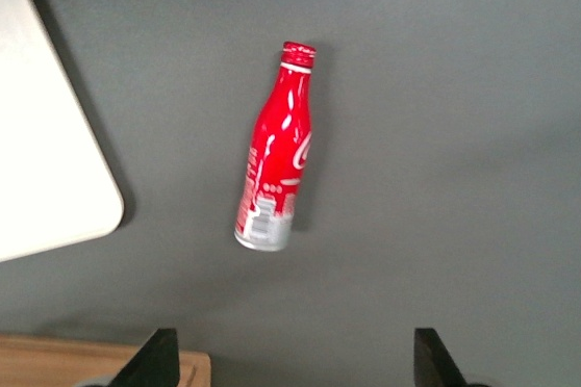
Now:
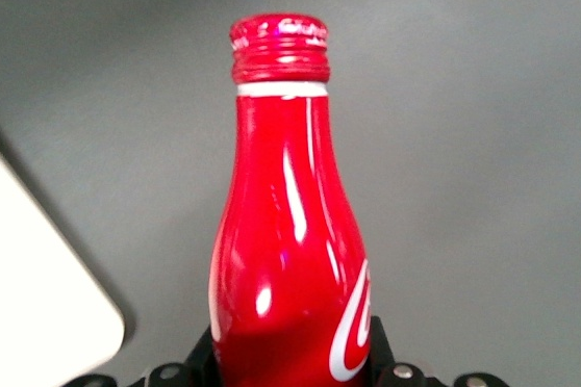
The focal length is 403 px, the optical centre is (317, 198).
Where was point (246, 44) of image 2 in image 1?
moved
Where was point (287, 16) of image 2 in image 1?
moved
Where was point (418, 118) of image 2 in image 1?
[474, 82]
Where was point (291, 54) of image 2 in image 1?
moved
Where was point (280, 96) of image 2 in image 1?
moved
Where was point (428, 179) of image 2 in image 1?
[466, 151]
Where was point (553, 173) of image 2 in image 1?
out of view
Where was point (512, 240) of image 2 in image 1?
[535, 238]
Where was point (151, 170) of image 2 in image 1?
[181, 69]
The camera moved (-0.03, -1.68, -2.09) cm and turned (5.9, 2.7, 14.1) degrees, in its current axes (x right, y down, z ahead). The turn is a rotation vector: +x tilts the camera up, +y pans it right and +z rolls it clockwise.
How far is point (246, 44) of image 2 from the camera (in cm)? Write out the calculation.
Same point in image 1: it moved, so can't triangulate
Depth ≈ 10.4 cm
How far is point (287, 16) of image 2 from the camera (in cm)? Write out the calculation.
Same point in image 1: it moved, so can't triangulate
Depth ≈ 10.2 cm
